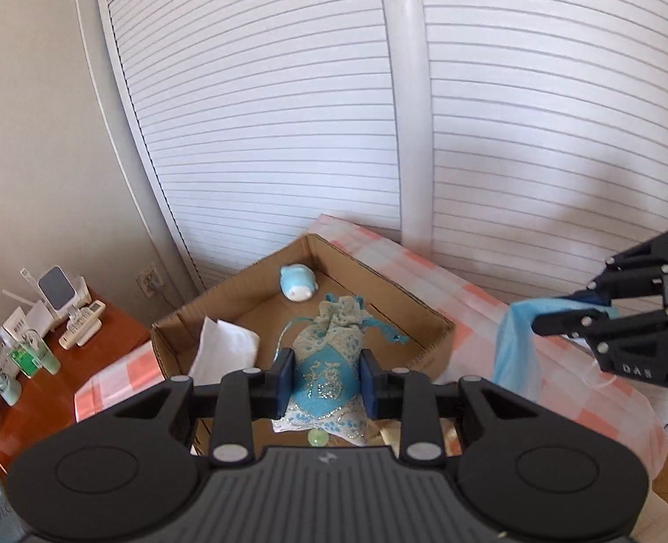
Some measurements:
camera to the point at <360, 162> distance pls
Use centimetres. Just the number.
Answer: 53.2
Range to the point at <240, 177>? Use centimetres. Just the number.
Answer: 68.6
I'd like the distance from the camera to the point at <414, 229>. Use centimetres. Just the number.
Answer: 51.6
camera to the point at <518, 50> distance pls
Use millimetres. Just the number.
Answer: 279
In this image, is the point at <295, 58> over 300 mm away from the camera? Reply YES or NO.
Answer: YES
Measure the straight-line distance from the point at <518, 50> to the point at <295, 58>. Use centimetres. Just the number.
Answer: 33.9
